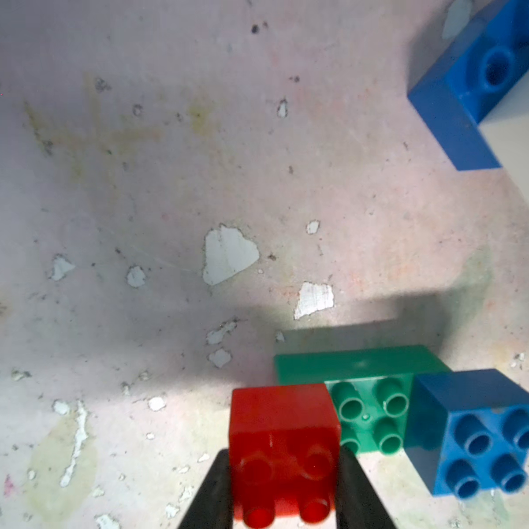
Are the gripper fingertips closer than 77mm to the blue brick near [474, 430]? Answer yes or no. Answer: yes
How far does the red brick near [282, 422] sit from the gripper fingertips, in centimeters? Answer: 2.0cm
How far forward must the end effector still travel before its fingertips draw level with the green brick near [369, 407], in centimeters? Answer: 1.2cm
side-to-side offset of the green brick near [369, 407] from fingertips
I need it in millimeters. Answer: right by 30mm
